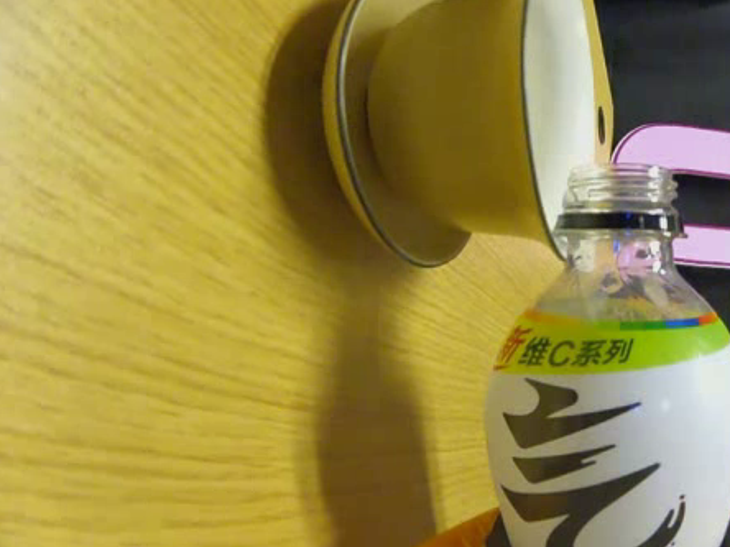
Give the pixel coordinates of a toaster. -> not in frame
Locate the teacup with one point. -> (469,101)
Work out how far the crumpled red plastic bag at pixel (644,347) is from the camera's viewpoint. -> not in the image
